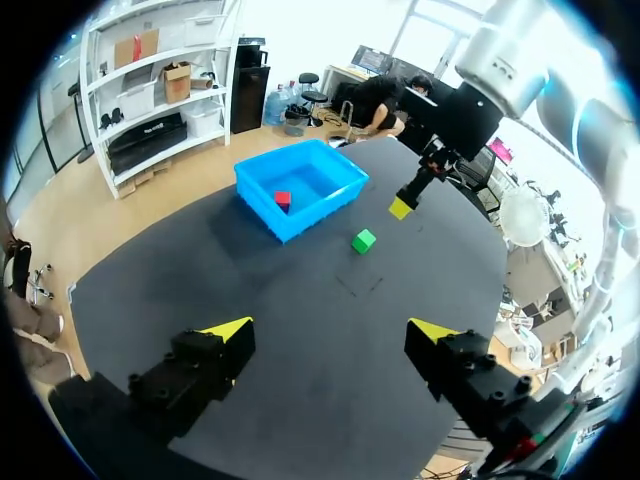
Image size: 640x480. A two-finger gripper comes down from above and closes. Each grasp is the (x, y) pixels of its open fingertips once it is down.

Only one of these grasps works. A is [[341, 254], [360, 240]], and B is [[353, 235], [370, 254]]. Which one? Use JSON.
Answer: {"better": "B", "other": "finger_hits_object"}

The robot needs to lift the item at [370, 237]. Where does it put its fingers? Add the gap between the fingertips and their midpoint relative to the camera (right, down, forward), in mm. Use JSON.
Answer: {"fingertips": [[352, 235], [372, 253]], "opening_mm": 51, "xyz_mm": [63, -1, 402]}

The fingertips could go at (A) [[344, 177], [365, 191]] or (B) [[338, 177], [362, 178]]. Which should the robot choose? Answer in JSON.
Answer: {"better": "B", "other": "slips"}

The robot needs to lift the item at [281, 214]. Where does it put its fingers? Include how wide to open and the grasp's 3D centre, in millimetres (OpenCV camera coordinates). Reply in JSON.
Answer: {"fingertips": [[319, 196], [344, 213]], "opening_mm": 57, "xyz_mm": [4, -74, 387]}

